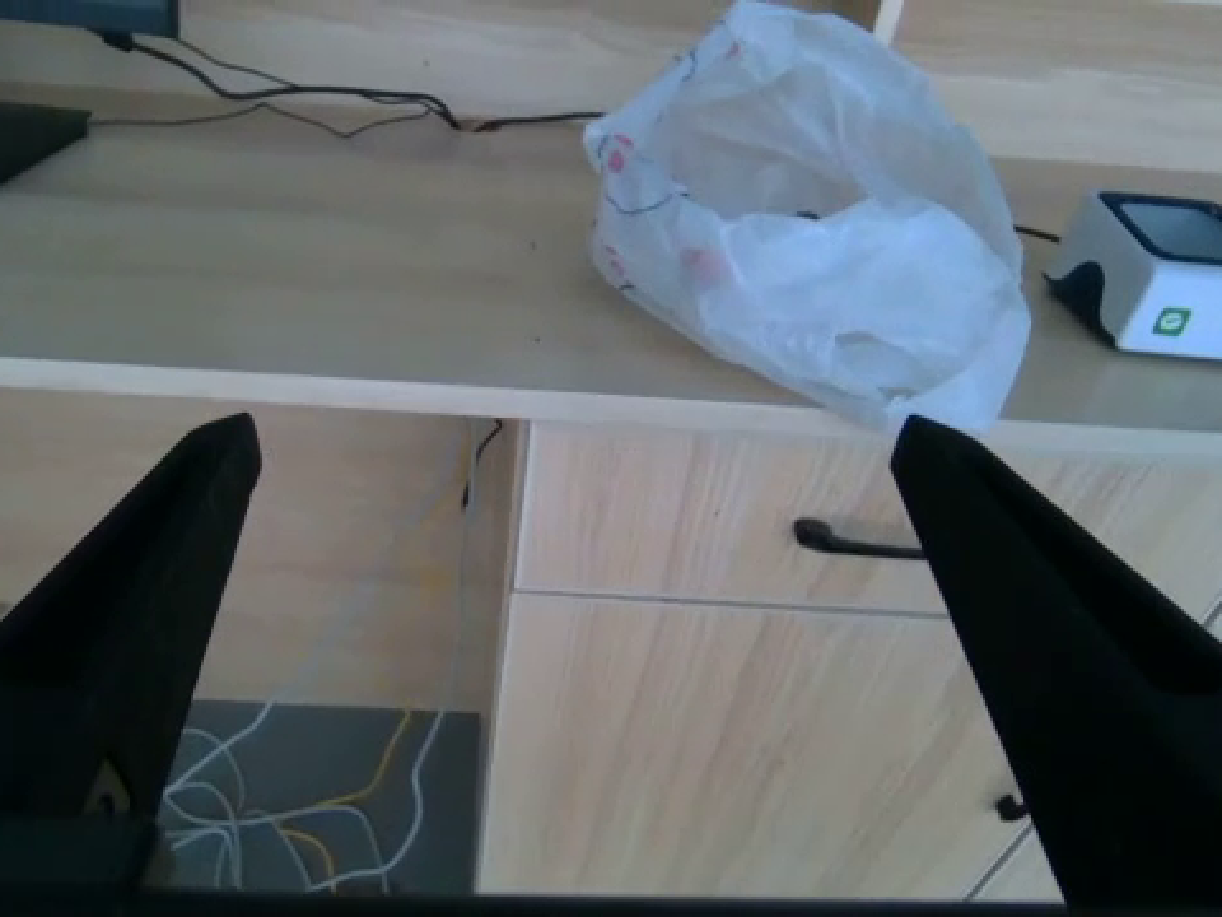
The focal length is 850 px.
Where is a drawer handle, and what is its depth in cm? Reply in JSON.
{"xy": [813, 533], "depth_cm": 48.7}
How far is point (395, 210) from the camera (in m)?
0.619
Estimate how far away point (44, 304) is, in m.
0.468
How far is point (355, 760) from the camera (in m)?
1.308
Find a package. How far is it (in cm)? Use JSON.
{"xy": [808, 225], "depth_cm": 38.2}
